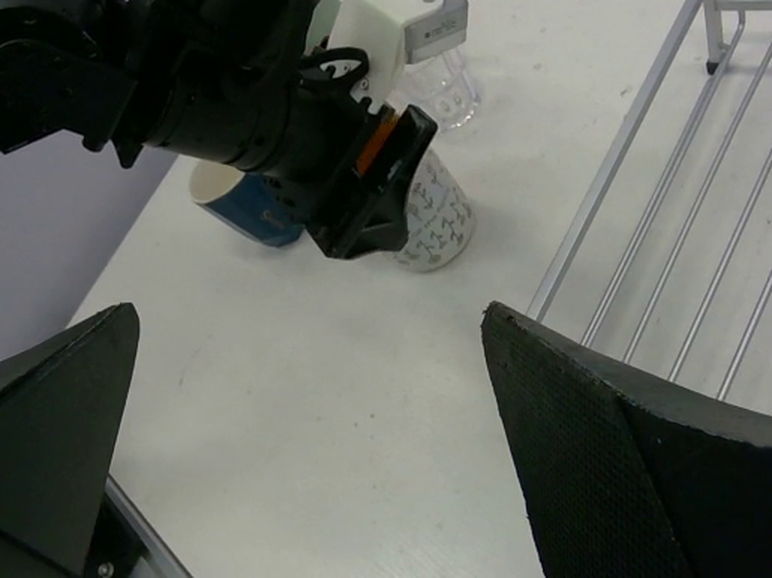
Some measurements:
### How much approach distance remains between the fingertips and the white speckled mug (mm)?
around 214 mm

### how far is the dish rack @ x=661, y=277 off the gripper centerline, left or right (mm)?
234 mm right

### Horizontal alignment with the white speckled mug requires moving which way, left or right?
right

